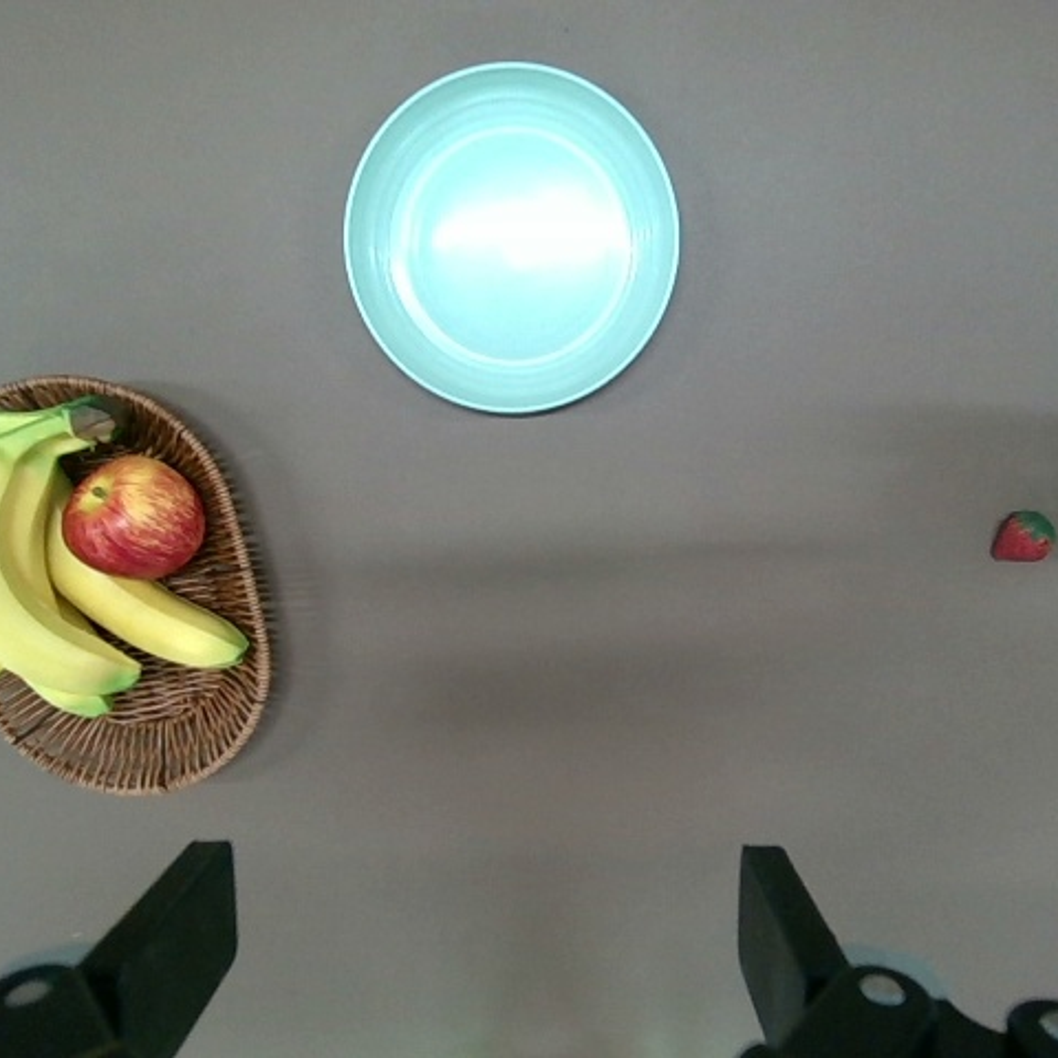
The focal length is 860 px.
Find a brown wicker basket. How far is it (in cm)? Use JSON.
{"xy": [168, 732], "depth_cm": 57.7}
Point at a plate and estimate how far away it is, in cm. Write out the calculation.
Location: (510, 236)
Edge pixels: (511, 62), (511, 413)
Size in the image = 413 − 62 = 351 px
Real size ≈ 19.9 cm
Distance = focal length × real size / size in the image = 860 × 19.9 / 351 = 48.8 cm
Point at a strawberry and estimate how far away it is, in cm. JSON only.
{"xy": [1026, 538], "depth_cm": 52.8}
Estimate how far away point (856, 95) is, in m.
0.501
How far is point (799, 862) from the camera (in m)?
0.601
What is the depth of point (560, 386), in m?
0.525
